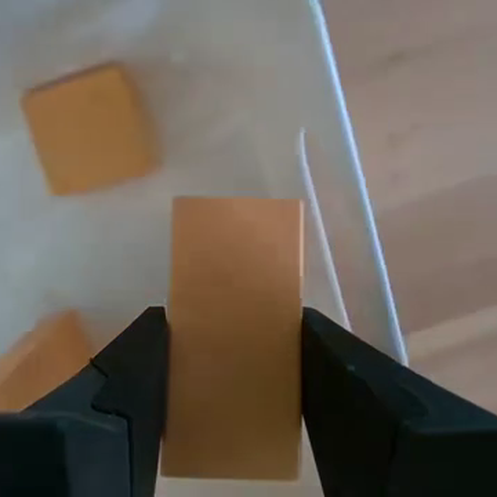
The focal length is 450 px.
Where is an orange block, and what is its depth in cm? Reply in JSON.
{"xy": [83, 111], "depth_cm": 12.4}
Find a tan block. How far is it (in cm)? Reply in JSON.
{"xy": [236, 250], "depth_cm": 10.1}
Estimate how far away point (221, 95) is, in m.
0.154
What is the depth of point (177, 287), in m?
0.100
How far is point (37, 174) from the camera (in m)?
0.157
